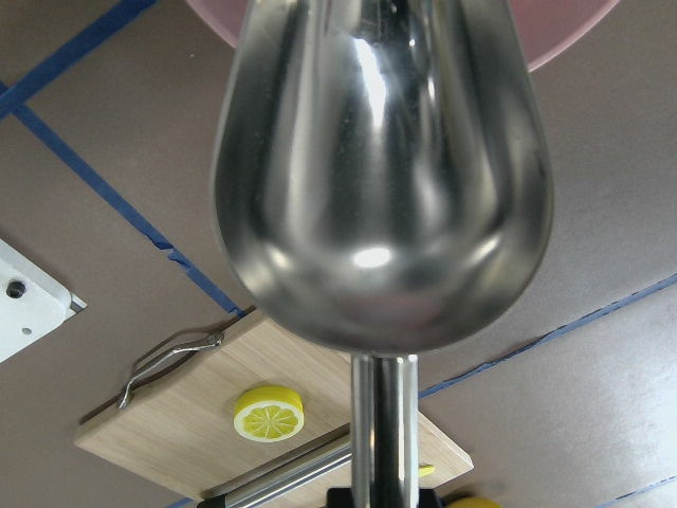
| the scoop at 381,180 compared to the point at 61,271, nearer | scoop at 381,180 |
